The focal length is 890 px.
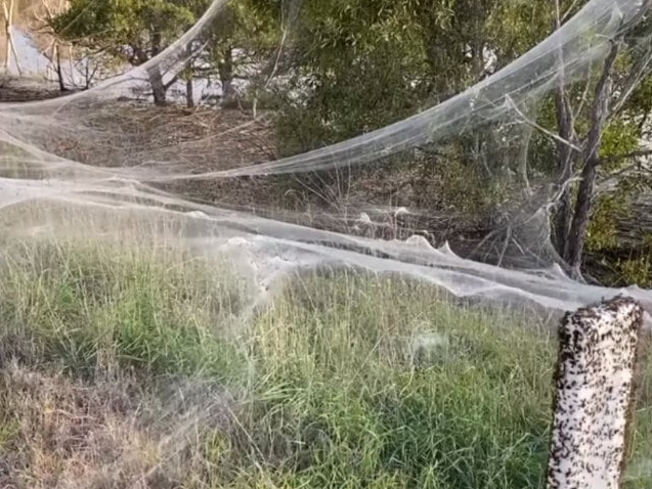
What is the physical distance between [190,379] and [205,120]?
3.16m

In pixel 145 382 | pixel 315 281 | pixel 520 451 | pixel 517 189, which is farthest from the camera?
pixel 517 189

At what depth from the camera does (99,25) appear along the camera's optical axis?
7962 millimetres

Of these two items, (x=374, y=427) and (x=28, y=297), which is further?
(x=28, y=297)

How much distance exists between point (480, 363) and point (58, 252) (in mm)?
1760

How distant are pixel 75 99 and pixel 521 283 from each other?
12.3ft

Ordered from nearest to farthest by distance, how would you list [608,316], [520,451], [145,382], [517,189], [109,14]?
1. [608,316]
2. [520,451]
3. [145,382]
4. [517,189]
5. [109,14]

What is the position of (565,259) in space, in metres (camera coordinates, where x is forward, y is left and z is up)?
(4.33, -1.18, -0.07)

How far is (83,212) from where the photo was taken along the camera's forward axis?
12.5 ft

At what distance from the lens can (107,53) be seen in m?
7.95

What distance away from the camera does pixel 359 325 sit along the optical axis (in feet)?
9.83

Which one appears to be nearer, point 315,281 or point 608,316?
point 608,316

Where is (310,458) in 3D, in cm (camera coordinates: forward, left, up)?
(227, 4, -54)

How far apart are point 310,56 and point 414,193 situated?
959 mm

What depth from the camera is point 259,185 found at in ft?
14.8

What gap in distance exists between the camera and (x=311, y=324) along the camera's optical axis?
295 centimetres

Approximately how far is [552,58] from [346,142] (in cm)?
109

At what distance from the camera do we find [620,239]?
4.88 metres

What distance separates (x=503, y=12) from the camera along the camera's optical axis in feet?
13.9

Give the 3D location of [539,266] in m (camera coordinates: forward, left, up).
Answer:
(3.94, -0.95, -0.10)

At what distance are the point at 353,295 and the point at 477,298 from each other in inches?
18.6

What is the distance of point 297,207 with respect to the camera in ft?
14.3

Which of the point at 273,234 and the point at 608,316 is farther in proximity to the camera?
the point at 273,234
